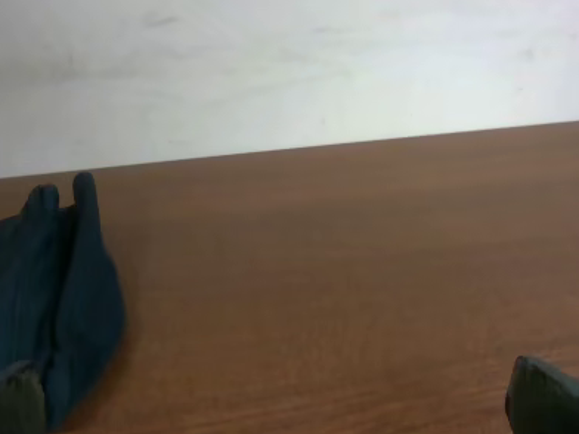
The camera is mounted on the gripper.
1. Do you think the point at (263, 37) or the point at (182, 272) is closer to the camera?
point at (182, 272)
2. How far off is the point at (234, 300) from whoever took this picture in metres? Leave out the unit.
0.380
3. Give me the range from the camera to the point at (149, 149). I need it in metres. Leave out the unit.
0.608
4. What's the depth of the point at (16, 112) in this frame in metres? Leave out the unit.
0.562
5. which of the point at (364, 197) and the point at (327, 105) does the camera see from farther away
point at (327, 105)
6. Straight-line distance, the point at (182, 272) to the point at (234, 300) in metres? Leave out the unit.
0.062
